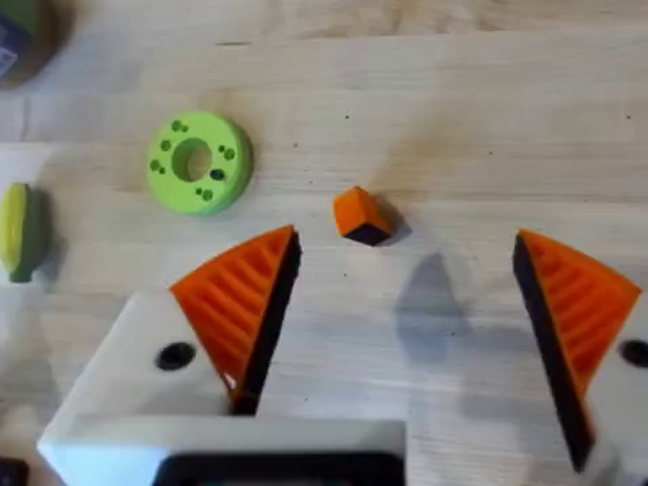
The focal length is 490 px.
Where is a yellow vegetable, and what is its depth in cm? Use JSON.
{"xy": [16, 230], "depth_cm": 42.8}
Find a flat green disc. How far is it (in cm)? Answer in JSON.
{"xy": [199, 162], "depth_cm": 42.9}
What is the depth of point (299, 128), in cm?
41.7
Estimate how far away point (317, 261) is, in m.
0.40
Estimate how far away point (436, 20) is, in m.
0.40
